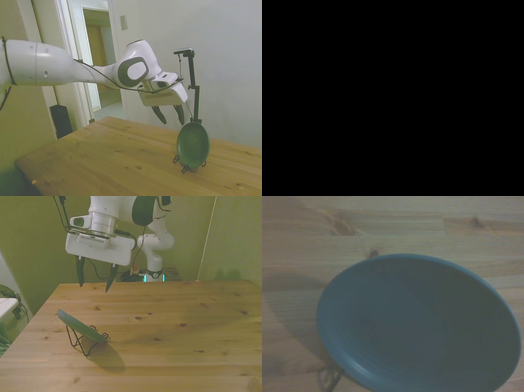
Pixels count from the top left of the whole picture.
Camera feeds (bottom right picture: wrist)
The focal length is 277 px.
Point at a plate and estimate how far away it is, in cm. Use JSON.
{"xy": [420, 325], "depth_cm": 32.5}
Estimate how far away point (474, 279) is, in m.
0.235
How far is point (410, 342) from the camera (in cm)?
34.2
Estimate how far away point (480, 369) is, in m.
0.307
